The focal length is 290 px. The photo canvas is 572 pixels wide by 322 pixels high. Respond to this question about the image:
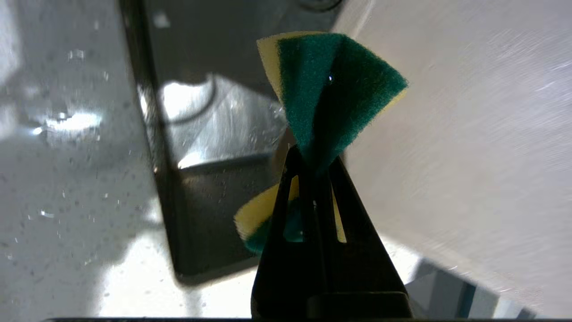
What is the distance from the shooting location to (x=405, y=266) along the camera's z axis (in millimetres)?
340

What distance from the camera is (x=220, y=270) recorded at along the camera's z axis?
0.793ft
